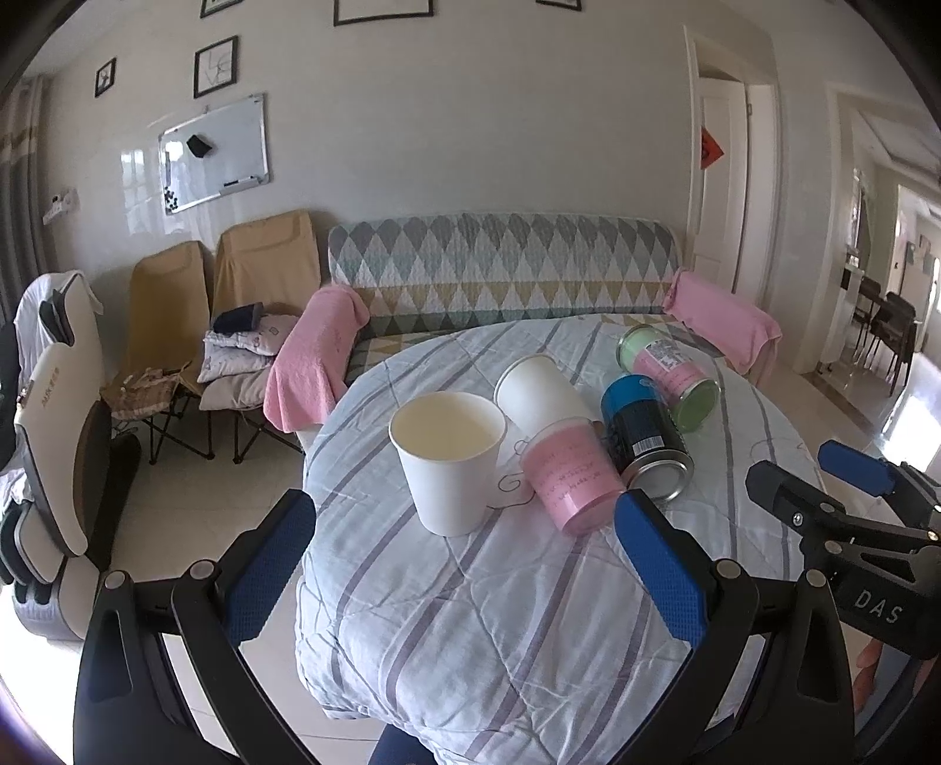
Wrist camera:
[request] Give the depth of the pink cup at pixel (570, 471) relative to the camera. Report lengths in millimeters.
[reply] The depth is 232 mm.
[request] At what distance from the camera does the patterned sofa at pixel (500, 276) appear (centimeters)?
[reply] Depth: 137.6 cm.
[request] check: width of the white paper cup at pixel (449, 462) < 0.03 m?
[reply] No
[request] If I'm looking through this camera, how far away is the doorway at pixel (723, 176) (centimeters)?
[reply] 182.3 cm from the camera.
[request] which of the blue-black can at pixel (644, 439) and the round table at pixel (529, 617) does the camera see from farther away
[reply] That would be the blue-black can.
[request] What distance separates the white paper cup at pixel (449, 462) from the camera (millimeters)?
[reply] Roughly 198 mm from the viewpoint.
